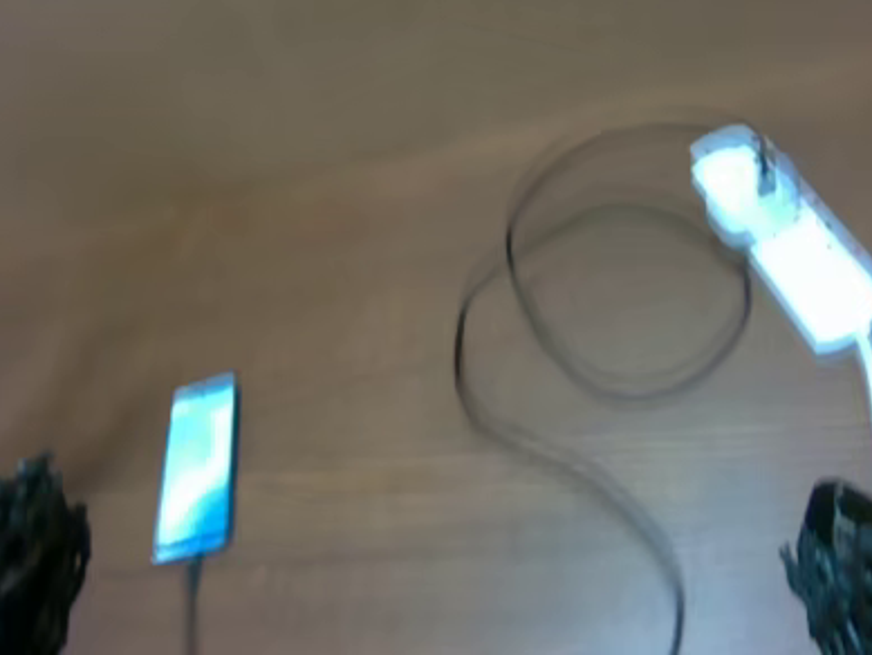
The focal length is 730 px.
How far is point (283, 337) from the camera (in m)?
0.749
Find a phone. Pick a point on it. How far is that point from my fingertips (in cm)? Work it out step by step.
Where the fingertips would meet: at (449, 514), depth ≈ 9.5 cm
Phone: at (196, 499), depth ≈ 66.1 cm
Ahead = object depth − fingertip depth = 66.1 − 9.5 = 56.6 cm
Right of the fingertips ≈ -23.2 cm
Down from the fingertips ≈ 19.5 cm
Total distance = √(ahead² + right² + down²) = √(56.6² + (-23.2)² + 19.5²) = 64.2 cm
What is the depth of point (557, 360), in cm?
63.0
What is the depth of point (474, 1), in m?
0.705
